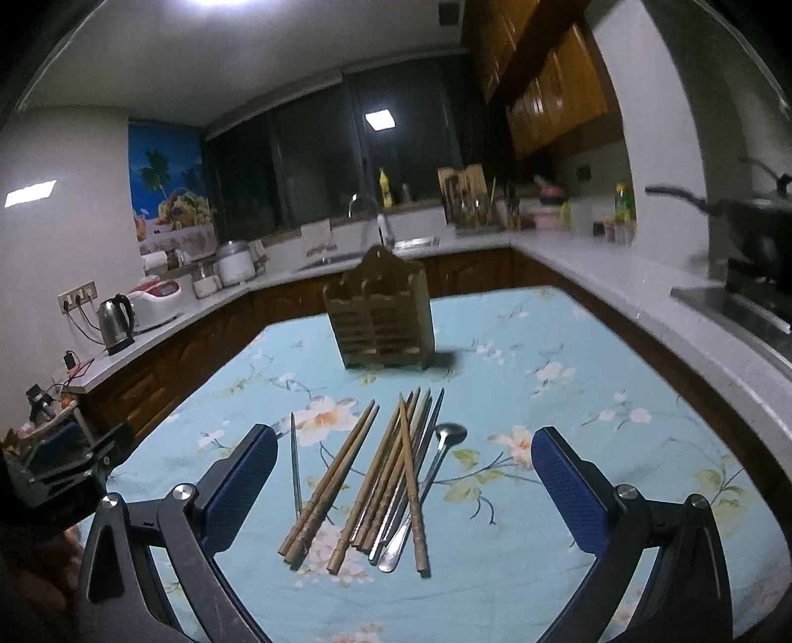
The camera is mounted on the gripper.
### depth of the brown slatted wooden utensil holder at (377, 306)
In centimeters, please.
Roughly 43.7 cm.

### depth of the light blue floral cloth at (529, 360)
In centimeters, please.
Roughly 41.2 cm.

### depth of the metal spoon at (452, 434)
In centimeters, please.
Roughly 30.9 cm.

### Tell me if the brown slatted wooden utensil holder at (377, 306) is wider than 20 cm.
No.

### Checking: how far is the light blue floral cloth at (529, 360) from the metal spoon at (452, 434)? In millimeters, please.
Roughly 179 mm.

